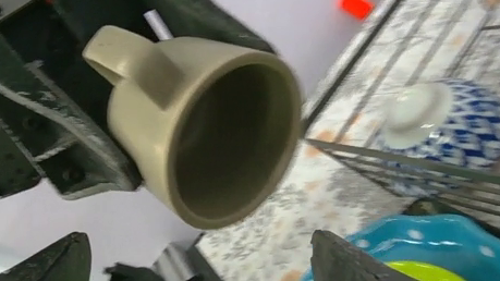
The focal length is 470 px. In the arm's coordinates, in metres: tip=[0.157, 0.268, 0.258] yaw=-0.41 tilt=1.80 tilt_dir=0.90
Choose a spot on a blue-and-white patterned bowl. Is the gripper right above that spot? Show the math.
Blue-and-white patterned bowl: pixel (450, 121)
Spot straight below the gripper: below the picture
Gap right in the picture ≈ 0.087 m
Gap up in the picture ≈ 0.224 m
Picture right, in the arm's axes = (cos(yaw), sin(yaw)) = (cos(-0.41), sin(-0.41)) = (0.917, -0.399)
Picture up, in the arm's axes = (-sin(yaw), cos(yaw)) = (0.399, 0.917)
Move = gap right × picture right + gap up × picture up = 0.087 × (0.917, -0.399) + 0.224 × (0.399, 0.917) = (0.169, 0.171) m
New position = tip + move = (0.157, 0.268) + (0.169, 0.171) = (0.326, 0.439) m
Length of the move = √(0.169² + 0.171²) = 0.240 m
Lined up (within 0.02 m)? 0.240 ≥ 0.02, so no
